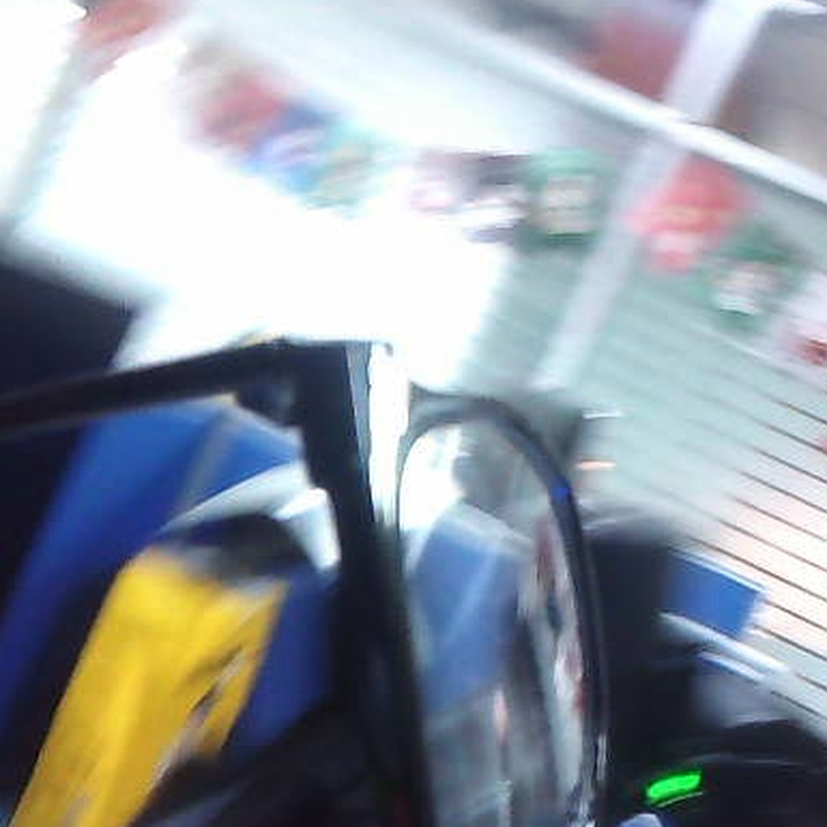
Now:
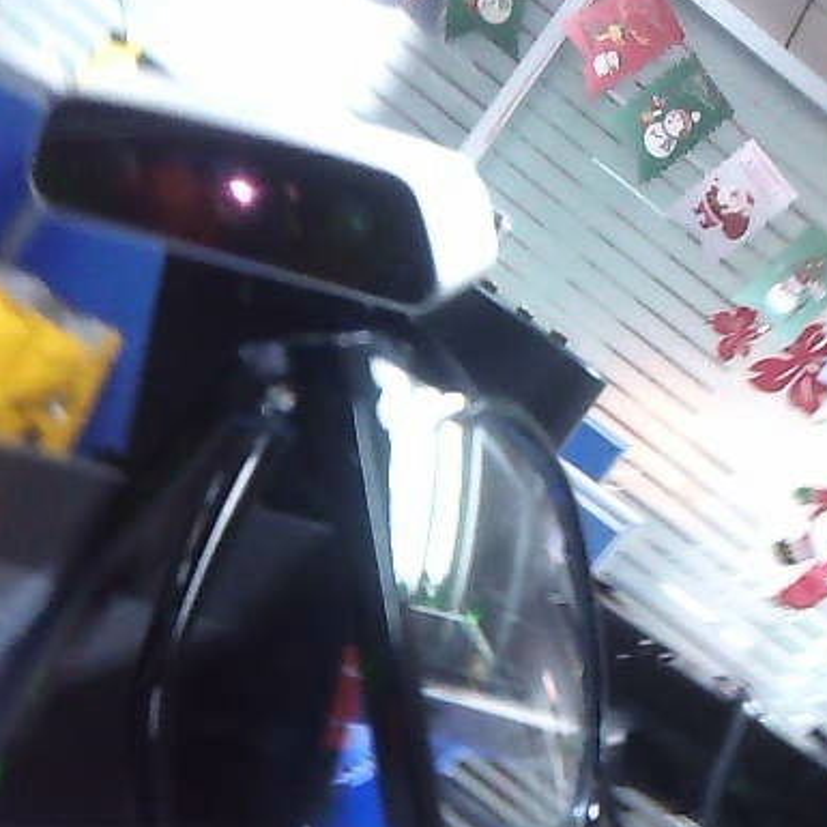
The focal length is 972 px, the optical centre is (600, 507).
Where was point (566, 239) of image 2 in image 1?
[670, 403]
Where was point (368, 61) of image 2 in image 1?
[474, 290]
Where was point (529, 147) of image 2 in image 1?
[628, 330]
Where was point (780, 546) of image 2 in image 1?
out of view
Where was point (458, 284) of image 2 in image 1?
moved
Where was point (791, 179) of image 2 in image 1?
out of view
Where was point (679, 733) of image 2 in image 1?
moved
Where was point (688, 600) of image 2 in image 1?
out of view
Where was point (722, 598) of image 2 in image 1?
out of view
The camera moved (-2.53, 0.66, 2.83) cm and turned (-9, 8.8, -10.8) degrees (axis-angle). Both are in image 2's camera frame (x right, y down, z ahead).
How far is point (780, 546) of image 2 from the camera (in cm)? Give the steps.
In image 1: out of view, so can't triangulate
Depth by eye ≈ 209.8 cm
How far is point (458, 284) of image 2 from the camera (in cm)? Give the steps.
In image 1: it moved, so can't triangulate
Depth by eye ≈ 16.0 cm
